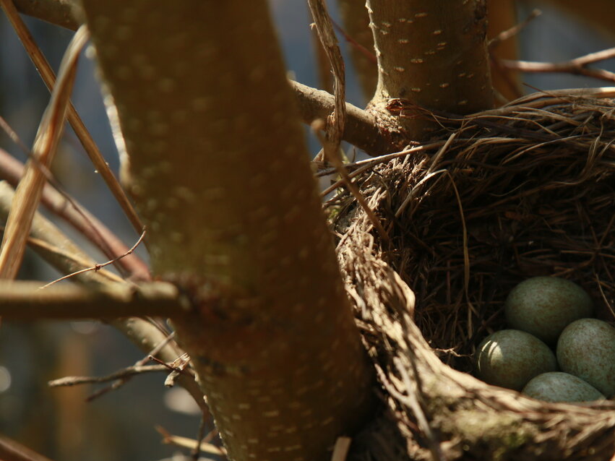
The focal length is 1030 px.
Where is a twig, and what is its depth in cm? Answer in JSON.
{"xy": [599, 74], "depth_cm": 37.7}
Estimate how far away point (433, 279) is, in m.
0.336
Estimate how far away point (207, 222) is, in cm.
21.8
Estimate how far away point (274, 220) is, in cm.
22.2
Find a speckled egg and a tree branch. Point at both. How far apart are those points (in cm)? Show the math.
Speckled egg: pixel (546, 307), depth ≈ 33.7 cm
Tree branch: pixel (354, 121), depth ≈ 30.9 cm
Gap in the image plane ≈ 8.3 cm
Depth gap = 33.7 - 30.9 = 2.8 cm
Total distance = √(gap in the image plane² + depth gap²) = √(8.3² + 2.8²) = 8.8 cm
